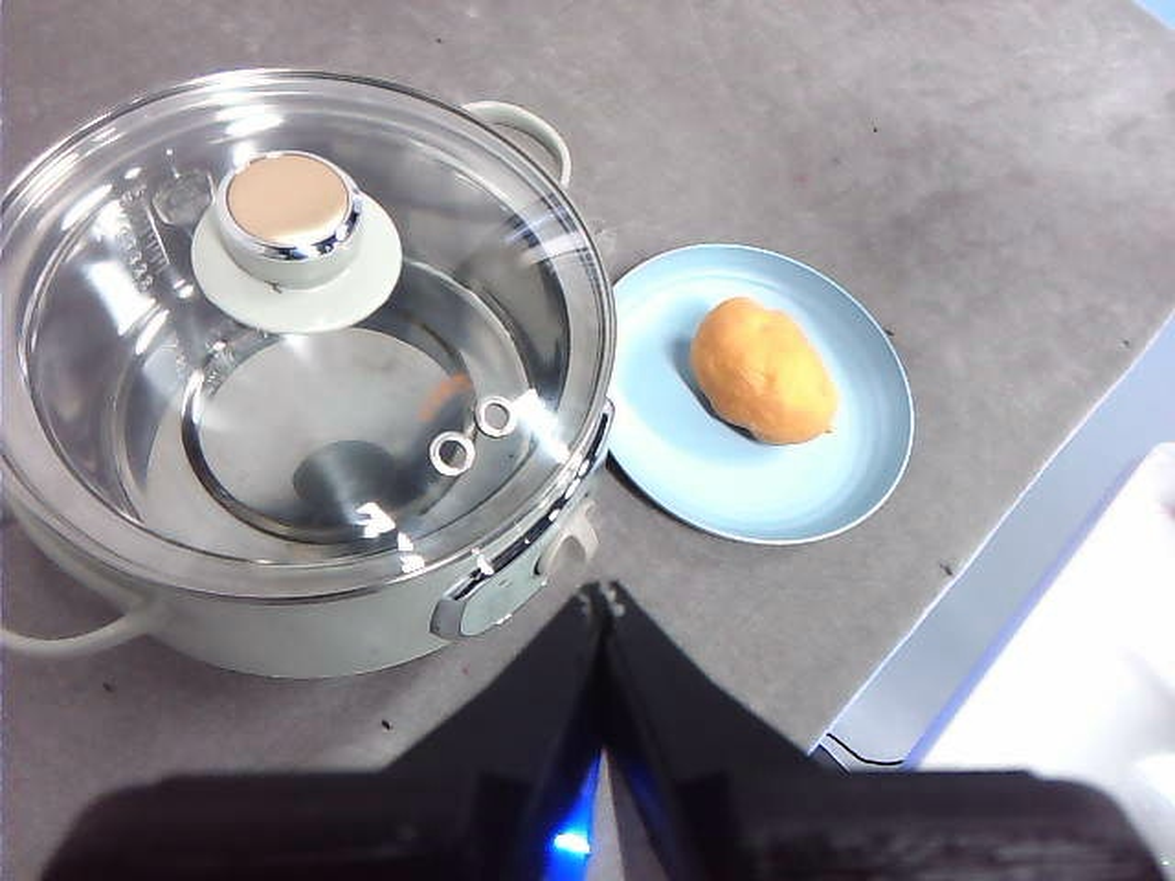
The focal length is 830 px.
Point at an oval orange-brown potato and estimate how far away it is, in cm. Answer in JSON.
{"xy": [764, 380], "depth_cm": 45.6}
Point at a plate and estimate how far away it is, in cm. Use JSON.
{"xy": [740, 487], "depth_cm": 47.5}
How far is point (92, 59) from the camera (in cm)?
54.0
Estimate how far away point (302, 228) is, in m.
0.28
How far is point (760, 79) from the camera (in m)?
0.64
